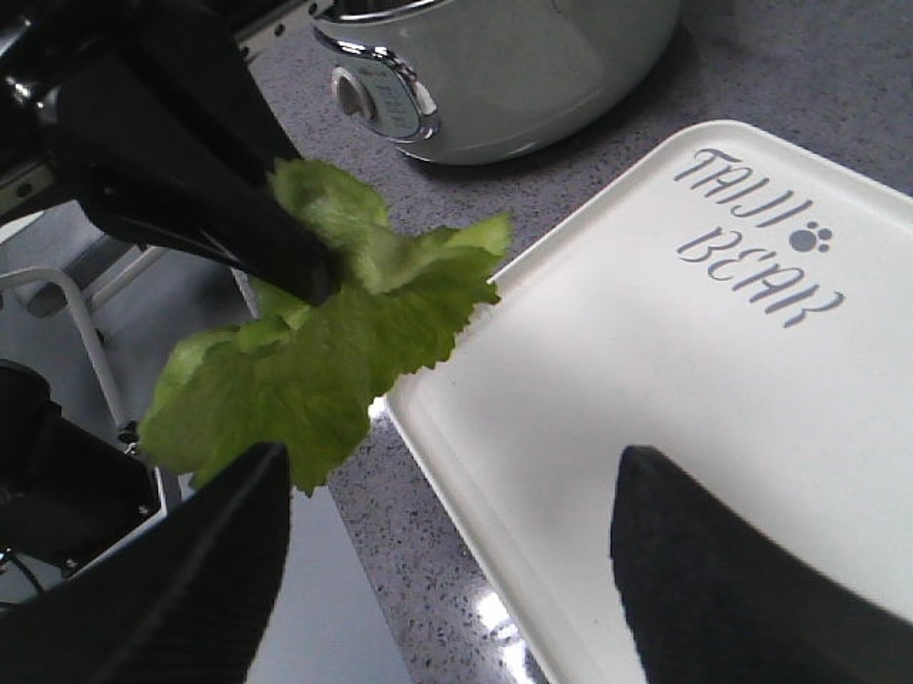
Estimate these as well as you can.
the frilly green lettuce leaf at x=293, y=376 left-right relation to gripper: left
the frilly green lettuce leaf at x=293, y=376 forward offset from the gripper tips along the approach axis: 9.2 centimeters
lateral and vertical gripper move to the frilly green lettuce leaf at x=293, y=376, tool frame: left: 4.8 centimeters, down: 2.2 centimeters
